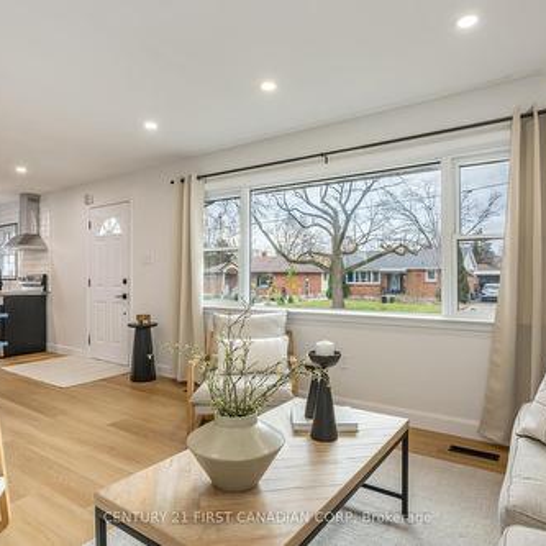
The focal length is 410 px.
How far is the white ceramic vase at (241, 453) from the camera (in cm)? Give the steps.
Endpoints: (186, 443), (284, 443)
True size ≈ 31.2 cm
Apparent size = 284 - 186 = 98 px
Depth = focal length * true size / apparent size = 410 * 31.2 / 98 = 130.5 cm
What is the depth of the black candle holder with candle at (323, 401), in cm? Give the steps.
Endpoints: (324, 354), (324, 442)
True size ≈ 38.5 cm
Apparent size = 442 - 354 = 88 px
Depth = focal length * true size / apparent size = 410 * 38.5 / 88 = 179.4 cm
